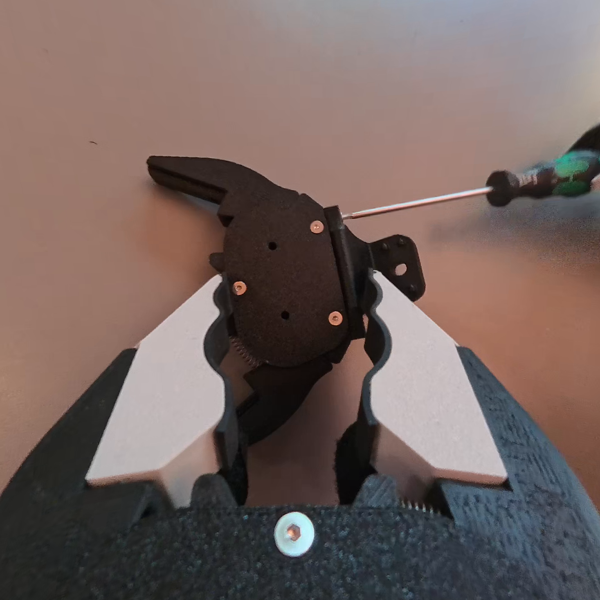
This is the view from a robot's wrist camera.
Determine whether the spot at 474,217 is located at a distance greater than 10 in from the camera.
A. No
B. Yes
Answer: A
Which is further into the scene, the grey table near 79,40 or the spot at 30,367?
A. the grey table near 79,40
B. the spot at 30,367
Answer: A
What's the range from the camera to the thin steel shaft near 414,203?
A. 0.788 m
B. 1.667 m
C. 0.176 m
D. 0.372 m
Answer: C
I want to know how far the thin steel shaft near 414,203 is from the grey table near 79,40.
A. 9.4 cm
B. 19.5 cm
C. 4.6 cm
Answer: B
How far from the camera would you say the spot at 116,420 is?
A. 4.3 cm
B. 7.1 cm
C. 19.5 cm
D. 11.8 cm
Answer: B
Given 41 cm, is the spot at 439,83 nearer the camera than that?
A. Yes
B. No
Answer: A
